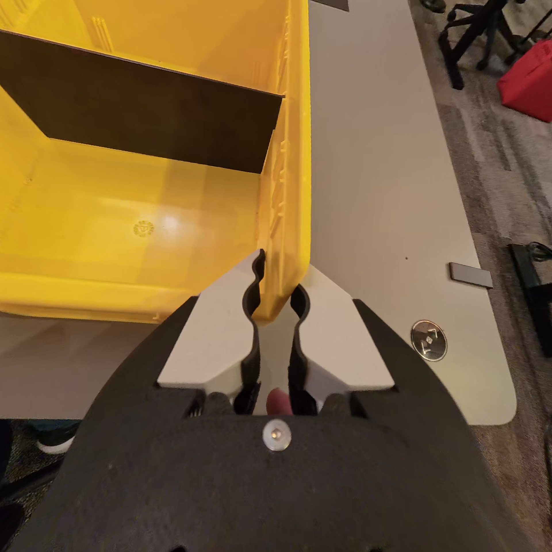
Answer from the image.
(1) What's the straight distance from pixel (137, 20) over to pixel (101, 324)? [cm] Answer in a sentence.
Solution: They're about 28 cm apart.
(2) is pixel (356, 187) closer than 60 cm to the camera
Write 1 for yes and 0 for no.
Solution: 1
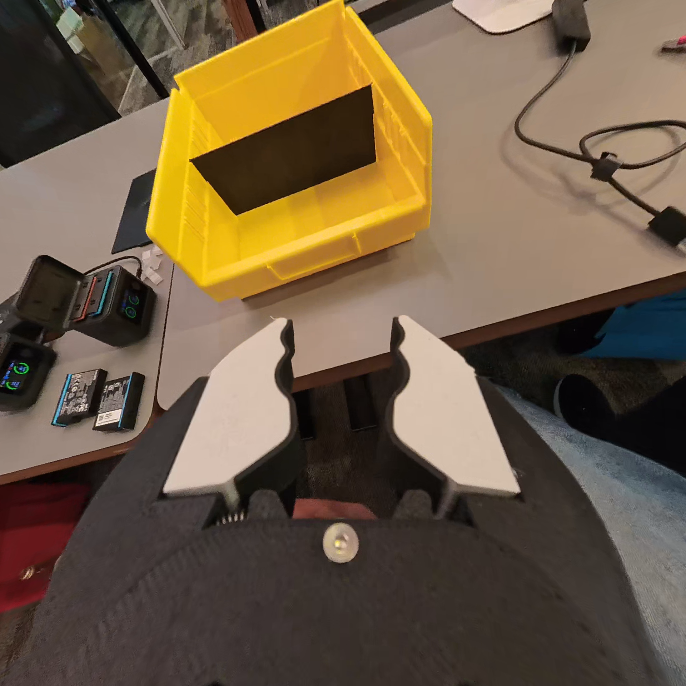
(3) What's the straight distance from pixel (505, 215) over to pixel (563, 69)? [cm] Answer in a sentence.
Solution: They're about 22 cm apart.
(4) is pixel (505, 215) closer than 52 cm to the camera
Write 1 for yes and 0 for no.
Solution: 1
